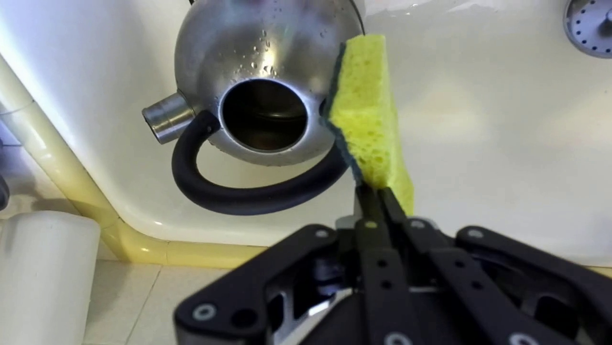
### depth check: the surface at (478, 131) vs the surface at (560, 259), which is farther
surface at (478, 131)

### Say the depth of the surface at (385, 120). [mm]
143

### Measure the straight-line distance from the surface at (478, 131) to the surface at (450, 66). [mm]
93

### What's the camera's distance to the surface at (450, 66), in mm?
384

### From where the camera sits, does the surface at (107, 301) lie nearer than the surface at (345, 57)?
No.

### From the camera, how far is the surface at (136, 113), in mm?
380

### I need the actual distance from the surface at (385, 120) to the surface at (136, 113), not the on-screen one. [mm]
324

